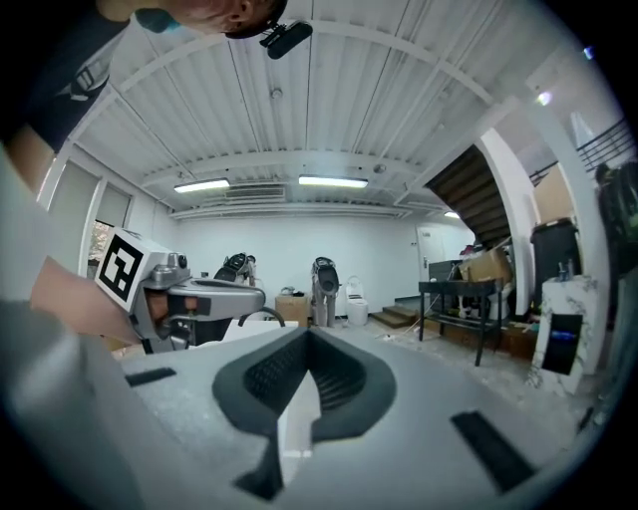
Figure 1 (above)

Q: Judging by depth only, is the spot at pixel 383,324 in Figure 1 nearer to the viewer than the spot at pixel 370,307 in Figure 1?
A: yes
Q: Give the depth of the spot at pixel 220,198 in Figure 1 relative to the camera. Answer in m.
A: The camera is 2.94 m from the spot at pixel 220,198 in Figure 1.
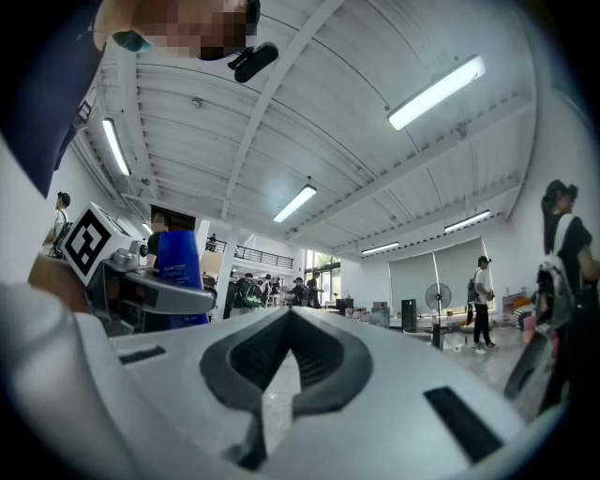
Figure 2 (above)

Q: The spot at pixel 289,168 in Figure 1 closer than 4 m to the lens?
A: yes
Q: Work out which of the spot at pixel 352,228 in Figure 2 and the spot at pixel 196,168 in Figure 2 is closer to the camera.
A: The spot at pixel 196,168 in Figure 2 sits closer.
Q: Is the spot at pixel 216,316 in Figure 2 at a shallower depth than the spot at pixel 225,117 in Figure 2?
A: no
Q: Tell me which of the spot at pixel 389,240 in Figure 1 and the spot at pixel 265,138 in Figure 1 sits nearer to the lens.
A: The spot at pixel 265,138 in Figure 1 is nearer.
